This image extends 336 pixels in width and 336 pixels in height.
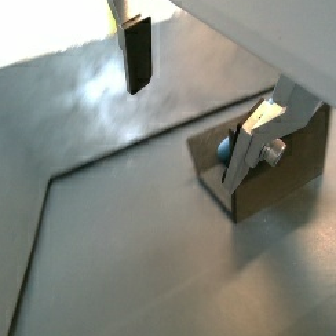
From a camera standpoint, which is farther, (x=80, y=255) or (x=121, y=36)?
(x=80, y=255)

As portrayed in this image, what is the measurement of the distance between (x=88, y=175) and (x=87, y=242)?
13.6 cm

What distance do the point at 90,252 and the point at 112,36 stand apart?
14.02 inches

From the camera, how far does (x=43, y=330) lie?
0.568 ft

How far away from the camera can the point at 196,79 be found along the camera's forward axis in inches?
17.46

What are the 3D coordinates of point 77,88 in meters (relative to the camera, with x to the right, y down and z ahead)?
(-0.171, -0.113, 0.407)

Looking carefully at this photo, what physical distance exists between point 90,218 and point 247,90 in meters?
0.364

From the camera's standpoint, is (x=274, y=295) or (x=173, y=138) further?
(x=173, y=138)

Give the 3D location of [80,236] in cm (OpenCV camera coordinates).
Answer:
(-10.1, 5.9, 24.9)

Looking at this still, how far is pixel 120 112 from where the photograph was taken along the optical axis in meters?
0.402

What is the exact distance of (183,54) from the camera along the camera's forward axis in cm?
45.8

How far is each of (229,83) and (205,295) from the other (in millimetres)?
366

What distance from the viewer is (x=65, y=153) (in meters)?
0.370

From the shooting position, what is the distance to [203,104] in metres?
0.430

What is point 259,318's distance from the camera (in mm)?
147

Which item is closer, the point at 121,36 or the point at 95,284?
the point at 121,36

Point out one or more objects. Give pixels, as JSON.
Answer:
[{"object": "brown fixture", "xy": [277, 169]}]

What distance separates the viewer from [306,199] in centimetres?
21.9
